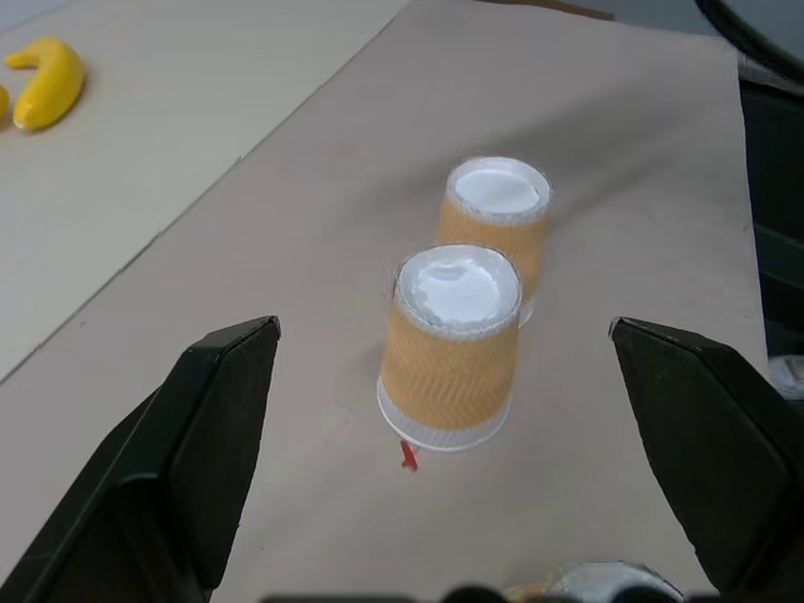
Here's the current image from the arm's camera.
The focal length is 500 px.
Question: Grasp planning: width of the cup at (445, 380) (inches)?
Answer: 2.2 inches

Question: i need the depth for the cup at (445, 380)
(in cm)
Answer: 21.0 centimeters

